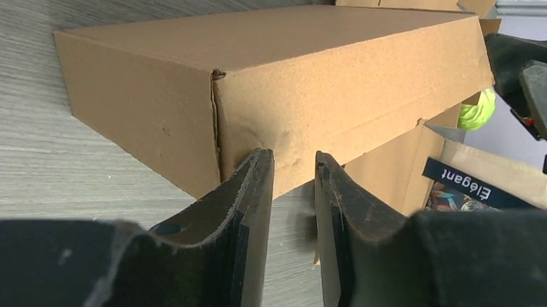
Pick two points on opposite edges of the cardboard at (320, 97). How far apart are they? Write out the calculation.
Actual size: about 31.7 cm
Opposite edges: (83, 121), (492, 81)
Size in the image = sqrt((492 - 83)^2 + (121 - 81)^2) = 411 px
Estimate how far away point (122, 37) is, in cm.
21.1
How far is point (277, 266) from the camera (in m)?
0.469
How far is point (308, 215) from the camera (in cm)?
49.9
